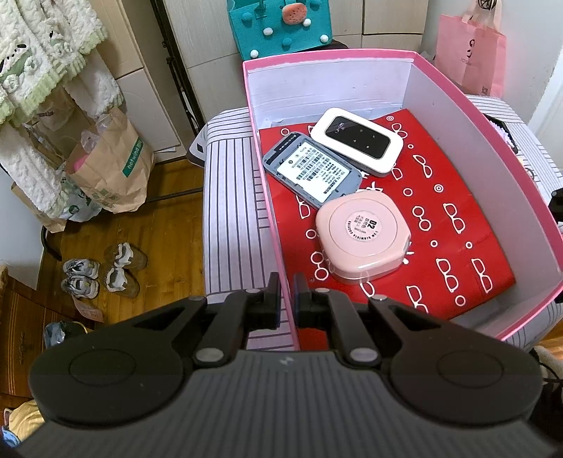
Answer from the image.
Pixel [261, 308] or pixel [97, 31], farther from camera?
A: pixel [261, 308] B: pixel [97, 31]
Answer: B
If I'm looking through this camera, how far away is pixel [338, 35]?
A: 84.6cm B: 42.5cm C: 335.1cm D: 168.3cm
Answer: A
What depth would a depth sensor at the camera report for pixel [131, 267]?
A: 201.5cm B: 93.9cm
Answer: B
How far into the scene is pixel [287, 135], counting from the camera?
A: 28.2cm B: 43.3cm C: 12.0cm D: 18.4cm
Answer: A
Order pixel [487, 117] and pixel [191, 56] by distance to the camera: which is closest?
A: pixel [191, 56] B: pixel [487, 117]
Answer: B
